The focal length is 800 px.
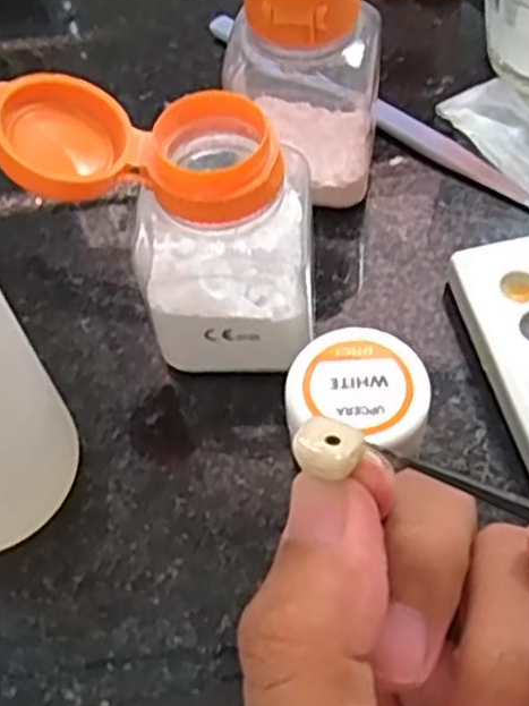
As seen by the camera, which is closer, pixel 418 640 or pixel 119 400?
pixel 418 640

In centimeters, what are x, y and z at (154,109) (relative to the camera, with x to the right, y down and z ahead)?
(-3.7, -8.3, 27.3)

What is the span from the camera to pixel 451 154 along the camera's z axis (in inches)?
9.92

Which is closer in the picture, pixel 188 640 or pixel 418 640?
pixel 418 640

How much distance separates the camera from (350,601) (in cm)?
11.7

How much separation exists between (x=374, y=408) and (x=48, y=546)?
0.282 feet

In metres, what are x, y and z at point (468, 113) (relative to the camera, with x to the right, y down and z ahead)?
(0.068, -0.079, 0.261)

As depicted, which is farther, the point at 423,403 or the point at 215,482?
the point at 215,482

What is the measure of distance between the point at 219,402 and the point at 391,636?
0.095 meters

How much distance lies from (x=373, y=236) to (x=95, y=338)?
0.286ft

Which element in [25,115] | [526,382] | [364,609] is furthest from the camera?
[526,382]

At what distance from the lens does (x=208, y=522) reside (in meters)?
0.198

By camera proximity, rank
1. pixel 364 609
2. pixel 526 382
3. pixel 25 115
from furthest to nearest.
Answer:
pixel 526 382, pixel 25 115, pixel 364 609

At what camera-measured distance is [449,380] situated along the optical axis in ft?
0.698

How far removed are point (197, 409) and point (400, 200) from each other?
3.66 inches

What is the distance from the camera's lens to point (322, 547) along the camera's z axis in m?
0.122

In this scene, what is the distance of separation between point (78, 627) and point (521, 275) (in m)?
0.143

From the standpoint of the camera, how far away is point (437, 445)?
8.03 inches

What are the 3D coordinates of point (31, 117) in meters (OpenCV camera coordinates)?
(-0.050, -0.051, 0.175)

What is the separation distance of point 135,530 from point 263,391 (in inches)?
1.89

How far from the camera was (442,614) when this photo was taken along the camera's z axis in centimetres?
13.3

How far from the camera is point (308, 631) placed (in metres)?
0.114

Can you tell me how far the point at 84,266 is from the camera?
0.241 m
